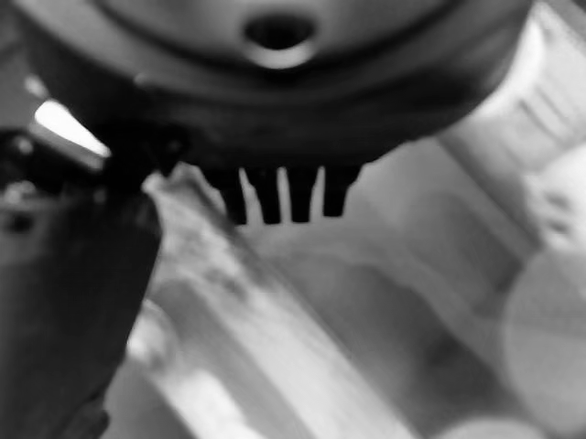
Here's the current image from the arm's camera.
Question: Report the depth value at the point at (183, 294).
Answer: Maybe 9.9 cm.

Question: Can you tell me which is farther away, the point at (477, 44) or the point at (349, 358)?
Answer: I'd go with the point at (349, 358).

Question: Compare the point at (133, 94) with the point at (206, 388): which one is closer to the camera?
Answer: It looks like the point at (133, 94) is nearer.

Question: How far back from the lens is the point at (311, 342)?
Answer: Approximately 10.1 cm.

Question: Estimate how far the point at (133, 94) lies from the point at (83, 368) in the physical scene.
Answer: It comes to 6.8 cm.

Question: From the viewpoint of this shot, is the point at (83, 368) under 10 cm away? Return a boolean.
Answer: True

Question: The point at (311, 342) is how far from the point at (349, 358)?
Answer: 1.6 cm

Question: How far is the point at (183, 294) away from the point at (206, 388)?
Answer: approx 3.3 cm

